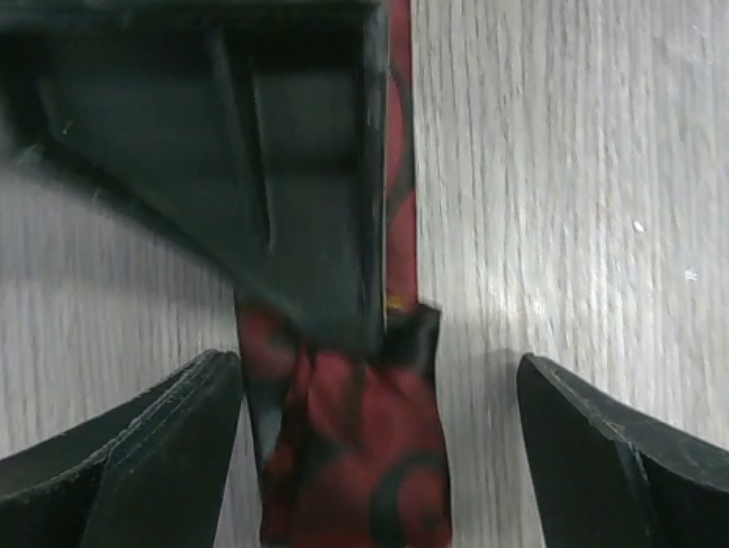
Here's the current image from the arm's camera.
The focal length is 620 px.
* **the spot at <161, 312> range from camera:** 15.6 cm
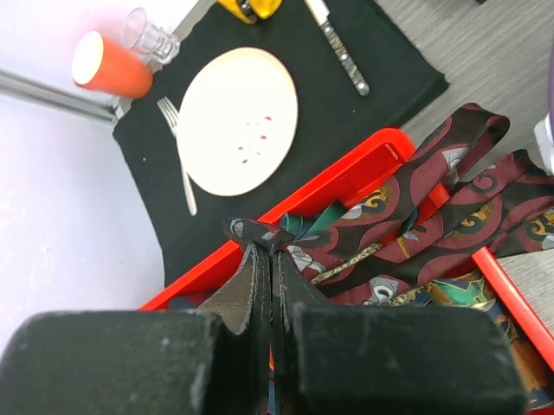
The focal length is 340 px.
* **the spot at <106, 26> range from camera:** 54.7 cm
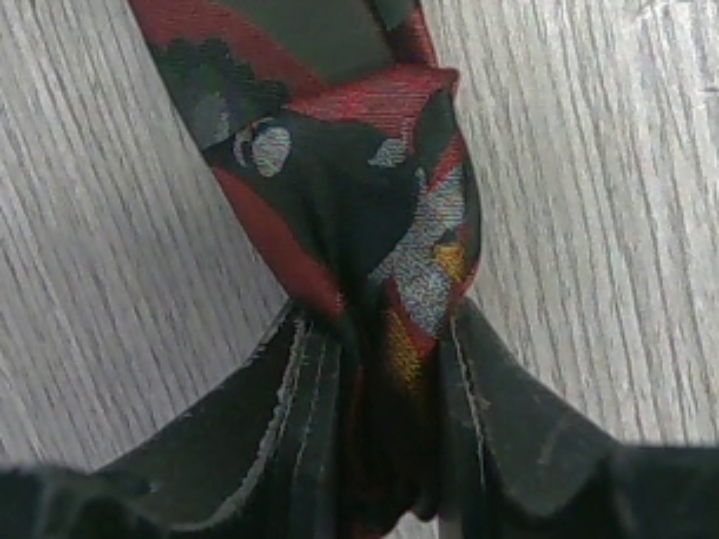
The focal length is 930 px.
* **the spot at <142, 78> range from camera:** 14.2 cm
